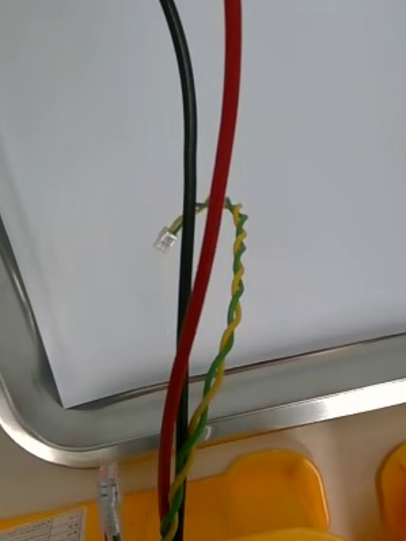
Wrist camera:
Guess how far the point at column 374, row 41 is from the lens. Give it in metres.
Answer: 0.212 metres
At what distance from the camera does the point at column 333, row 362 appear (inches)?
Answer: 9.2 inches
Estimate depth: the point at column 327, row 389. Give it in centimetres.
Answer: 22.1 centimetres
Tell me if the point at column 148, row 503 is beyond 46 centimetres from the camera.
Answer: no
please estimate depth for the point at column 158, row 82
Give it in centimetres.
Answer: 21.4 centimetres
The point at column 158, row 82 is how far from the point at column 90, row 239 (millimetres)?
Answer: 68 millimetres
